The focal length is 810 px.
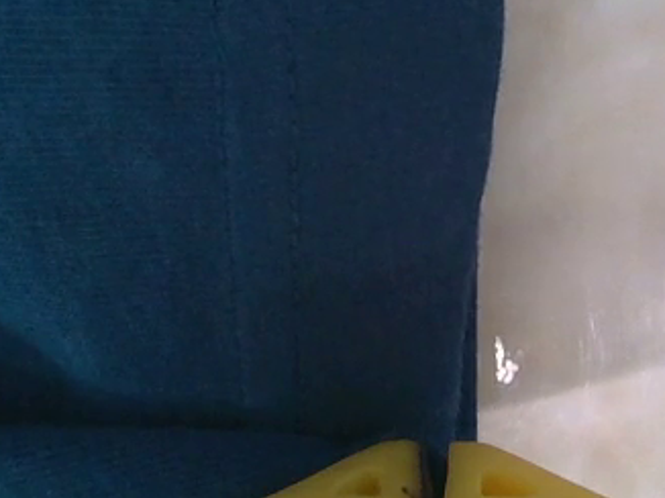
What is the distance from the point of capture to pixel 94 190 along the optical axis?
8.4 cm

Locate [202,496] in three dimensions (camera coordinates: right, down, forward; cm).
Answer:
(-1.4, 2.8, 9.5)

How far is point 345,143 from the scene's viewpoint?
8.3cm

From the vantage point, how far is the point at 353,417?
9.7cm

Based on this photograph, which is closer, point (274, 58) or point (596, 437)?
point (274, 58)

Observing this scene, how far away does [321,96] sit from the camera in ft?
0.267

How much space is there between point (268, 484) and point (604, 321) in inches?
1.81

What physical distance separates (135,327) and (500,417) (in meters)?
0.048

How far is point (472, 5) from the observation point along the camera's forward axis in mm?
79

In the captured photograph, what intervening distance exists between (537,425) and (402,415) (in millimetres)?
21

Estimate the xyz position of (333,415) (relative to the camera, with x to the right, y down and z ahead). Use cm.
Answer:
(0.0, 1.9, 9.7)

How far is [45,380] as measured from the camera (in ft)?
0.311

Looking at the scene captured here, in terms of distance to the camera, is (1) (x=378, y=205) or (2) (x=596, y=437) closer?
(1) (x=378, y=205)

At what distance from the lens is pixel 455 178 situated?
0.280ft

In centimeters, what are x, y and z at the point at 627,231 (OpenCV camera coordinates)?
(3.7, -0.2, 9.7)

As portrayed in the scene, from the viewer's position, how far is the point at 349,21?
0.079m

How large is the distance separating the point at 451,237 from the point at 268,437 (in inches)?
1.25

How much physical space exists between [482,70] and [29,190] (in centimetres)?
4.7

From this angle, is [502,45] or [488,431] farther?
[488,431]

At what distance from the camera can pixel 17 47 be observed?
0.079 metres
